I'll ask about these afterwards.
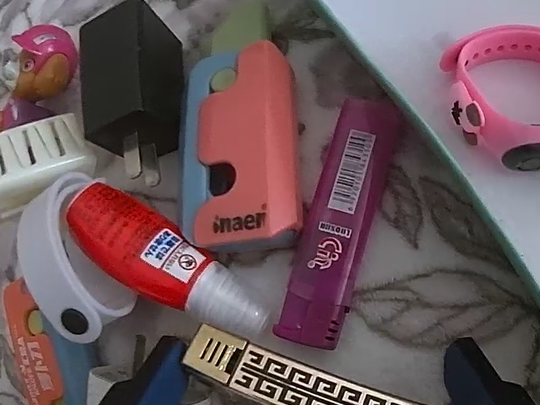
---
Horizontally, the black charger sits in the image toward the left.
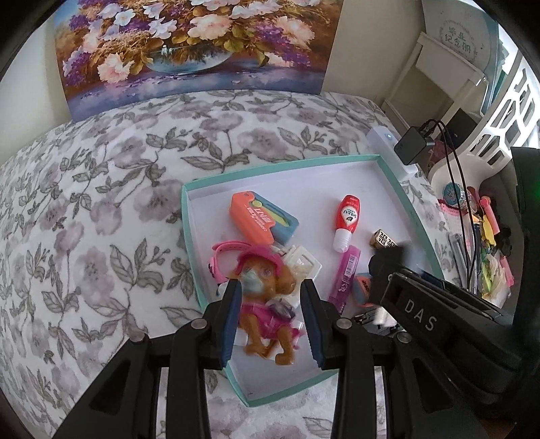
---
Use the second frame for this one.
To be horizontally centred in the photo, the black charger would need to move left.
